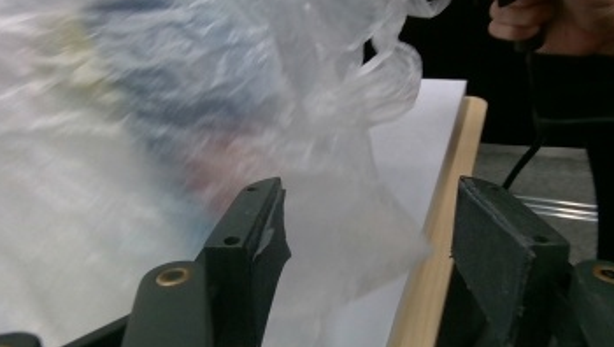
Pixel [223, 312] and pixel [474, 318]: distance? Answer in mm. It comes to 261 mm.
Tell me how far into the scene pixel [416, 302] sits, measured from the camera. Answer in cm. About 24.5 cm from the camera.
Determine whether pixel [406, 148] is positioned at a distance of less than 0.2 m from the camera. no
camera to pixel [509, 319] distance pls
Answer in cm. Estimated at 7.1 cm.
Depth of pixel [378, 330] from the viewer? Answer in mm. About 228 mm from the camera.
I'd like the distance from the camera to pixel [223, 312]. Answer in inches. Maybe 3.0 in.
